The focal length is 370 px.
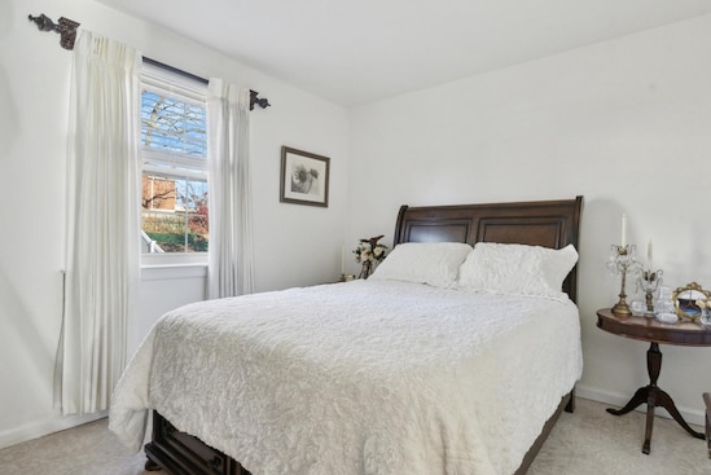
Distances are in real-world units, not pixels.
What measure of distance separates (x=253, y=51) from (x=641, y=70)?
2877 millimetres

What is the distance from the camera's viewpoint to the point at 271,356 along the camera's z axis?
1.29 m

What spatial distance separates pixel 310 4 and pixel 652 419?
3.18 meters

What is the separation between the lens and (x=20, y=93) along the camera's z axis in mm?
2138

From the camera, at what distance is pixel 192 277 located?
9.56 ft

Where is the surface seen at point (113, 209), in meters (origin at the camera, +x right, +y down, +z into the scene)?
(-1.55, -0.18, 2.41)

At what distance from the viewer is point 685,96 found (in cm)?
238

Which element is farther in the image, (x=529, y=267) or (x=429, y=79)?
(x=429, y=79)

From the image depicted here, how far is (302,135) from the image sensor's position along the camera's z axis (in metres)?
3.78

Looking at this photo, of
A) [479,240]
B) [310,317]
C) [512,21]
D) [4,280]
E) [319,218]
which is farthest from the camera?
[319,218]

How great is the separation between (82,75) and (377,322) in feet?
7.62

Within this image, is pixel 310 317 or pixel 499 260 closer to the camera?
pixel 310 317

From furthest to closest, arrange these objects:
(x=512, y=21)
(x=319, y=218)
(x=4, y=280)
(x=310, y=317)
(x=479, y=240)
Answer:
1. (x=319, y=218)
2. (x=479, y=240)
3. (x=512, y=21)
4. (x=4, y=280)
5. (x=310, y=317)

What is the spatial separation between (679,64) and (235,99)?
321cm

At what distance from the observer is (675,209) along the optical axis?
2397 mm

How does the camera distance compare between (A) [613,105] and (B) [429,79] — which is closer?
(A) [613,105]

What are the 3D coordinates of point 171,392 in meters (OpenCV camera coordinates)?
(-0.82, 0.69, 1.66)

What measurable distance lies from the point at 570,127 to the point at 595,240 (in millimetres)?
883

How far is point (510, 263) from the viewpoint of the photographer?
2.54 metres

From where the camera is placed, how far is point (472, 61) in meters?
3.06

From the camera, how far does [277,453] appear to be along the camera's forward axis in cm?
118

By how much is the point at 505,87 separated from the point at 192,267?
117 inches

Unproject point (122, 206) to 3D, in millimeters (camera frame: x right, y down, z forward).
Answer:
(-1518, -202, 2449)
